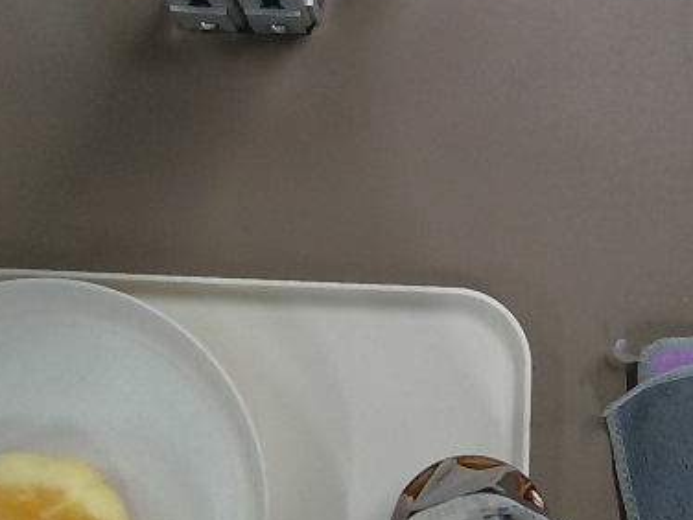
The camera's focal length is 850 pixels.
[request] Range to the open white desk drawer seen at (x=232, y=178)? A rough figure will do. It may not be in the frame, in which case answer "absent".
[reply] absent
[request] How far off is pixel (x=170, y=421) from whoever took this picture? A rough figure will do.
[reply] 39 cm
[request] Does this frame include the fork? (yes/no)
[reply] no
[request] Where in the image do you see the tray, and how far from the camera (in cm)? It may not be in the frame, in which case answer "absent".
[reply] (x=395, y=358), 39 cm
